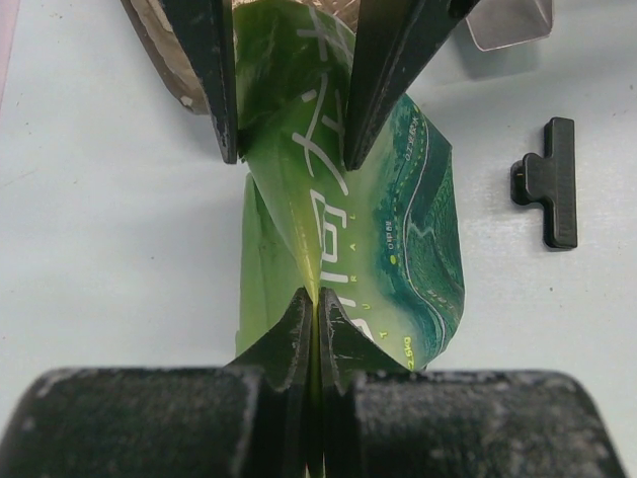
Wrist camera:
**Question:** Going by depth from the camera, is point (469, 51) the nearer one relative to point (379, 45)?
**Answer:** No

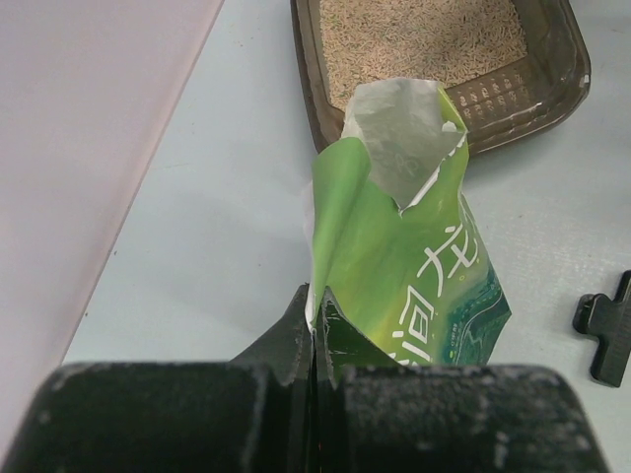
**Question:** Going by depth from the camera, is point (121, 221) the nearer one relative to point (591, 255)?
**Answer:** No

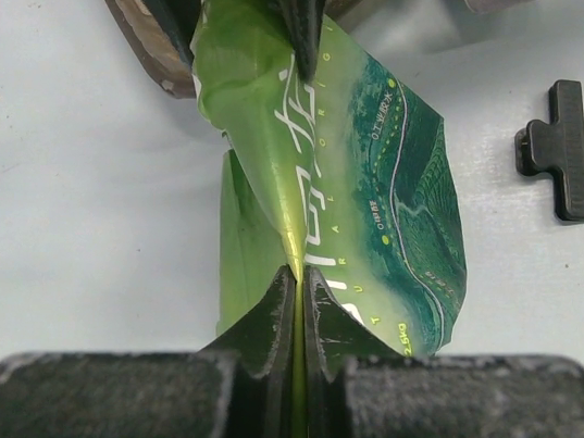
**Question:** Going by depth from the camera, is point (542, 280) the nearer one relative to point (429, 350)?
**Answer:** No

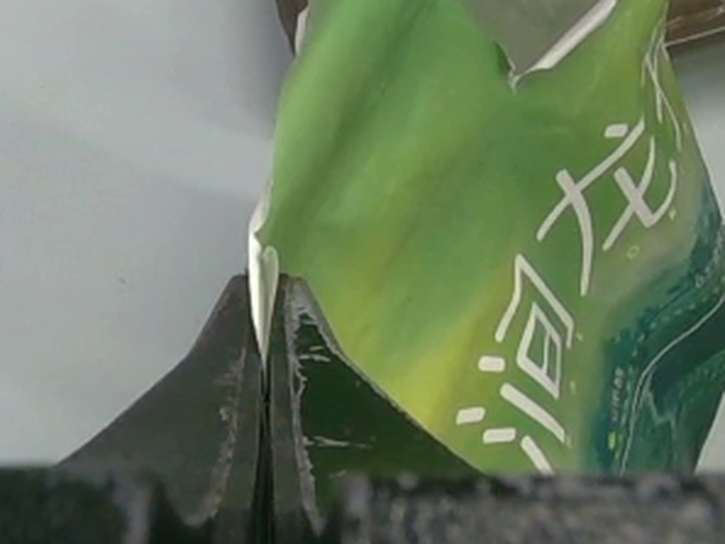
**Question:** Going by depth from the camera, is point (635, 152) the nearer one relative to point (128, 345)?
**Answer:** Yes

